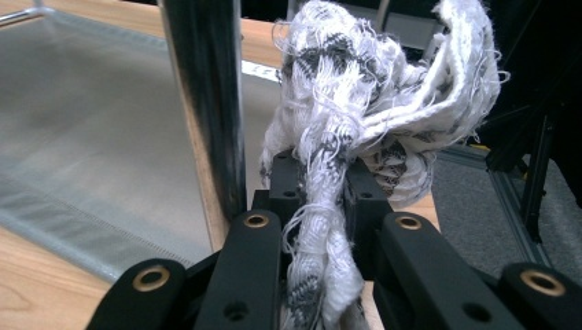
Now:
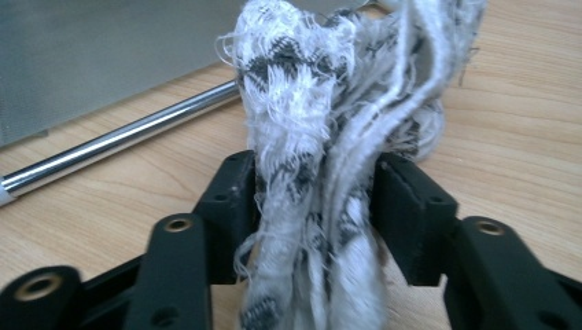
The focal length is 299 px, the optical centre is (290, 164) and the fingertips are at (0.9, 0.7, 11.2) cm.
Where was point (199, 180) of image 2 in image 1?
[37, 291]
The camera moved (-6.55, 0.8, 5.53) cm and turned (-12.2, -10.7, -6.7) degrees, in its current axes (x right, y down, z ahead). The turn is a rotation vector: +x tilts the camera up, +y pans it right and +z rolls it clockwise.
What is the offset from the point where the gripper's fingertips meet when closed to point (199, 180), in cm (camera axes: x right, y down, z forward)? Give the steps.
Match in image 1: (37, 291)
Lens distortion: small
Without the rotation = (37, 291) rotated by (12.2, 10.7, 6.7) degrees = (123, 189)
Parallax in x = 123 - 199 = -76 px
Pixels from centre = 123 - 290 = -167 px
Depth = (focal length · move right - pixels from centre · move ahead) / parallax = (299 · (-6.55) - (-167) · 5.53) / (-76) = (-1958.45 - (-923.51)) / (-76) = -1034.94 / (-76) = 13.6 cm
Right of the camera = (x - centre x) · depth / focal length = (199 - 290) · 13.6 / 299 = -4.1 cm
Down from the camera = (y - centre y) · depth / focal length = (180 - 164) · 13.6 / 299 = 0.7 cm
Offset = (right, down, depth) - fingertips = (-4.1, 0.7, 13.6) - (0.9, 0.7, 11.2) = (-5.0, 0.0, 2.4) cm
Would the fingertips close on that exact spot? no
